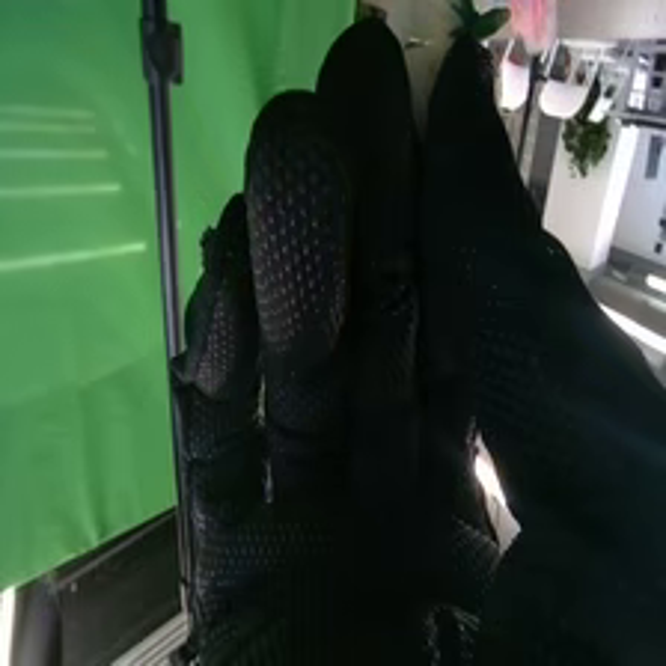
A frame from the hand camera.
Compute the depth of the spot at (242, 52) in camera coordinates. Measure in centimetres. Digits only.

109.2

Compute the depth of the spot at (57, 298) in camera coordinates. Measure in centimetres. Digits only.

96.0

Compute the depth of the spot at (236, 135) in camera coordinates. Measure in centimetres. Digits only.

114.4

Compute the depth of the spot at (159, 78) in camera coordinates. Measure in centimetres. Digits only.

31.4

